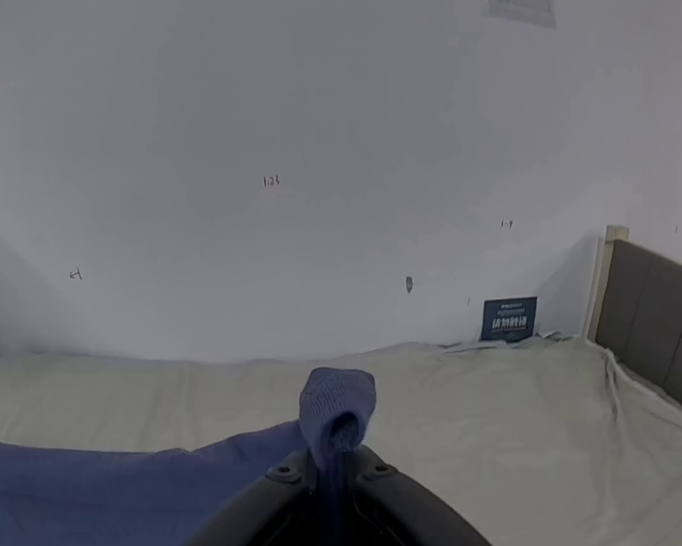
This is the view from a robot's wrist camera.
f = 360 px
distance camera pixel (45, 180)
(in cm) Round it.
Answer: Roughly 81 centimetres.
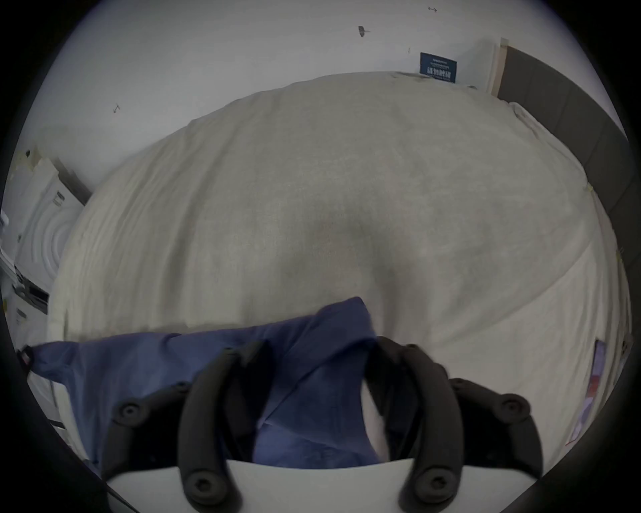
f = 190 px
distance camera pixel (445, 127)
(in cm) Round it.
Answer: Roughly 20 centimetres.
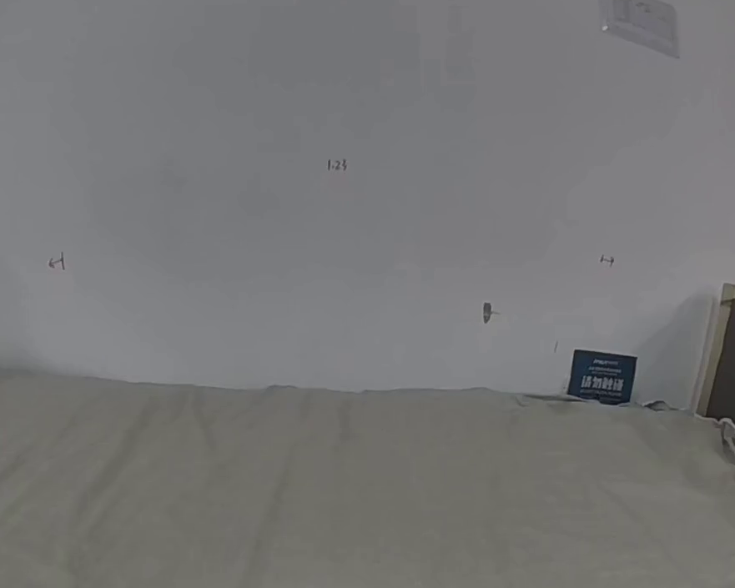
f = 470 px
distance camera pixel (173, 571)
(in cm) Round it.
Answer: Roughly 34 centimetres.
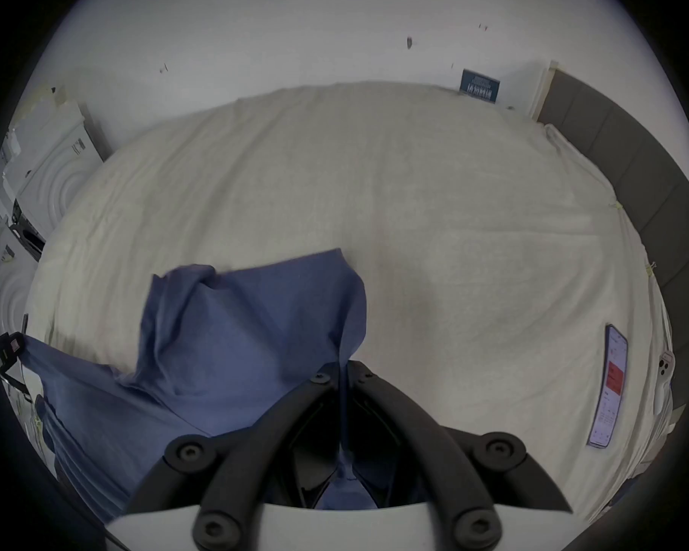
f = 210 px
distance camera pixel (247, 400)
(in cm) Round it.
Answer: Roughly 13 centimetres.
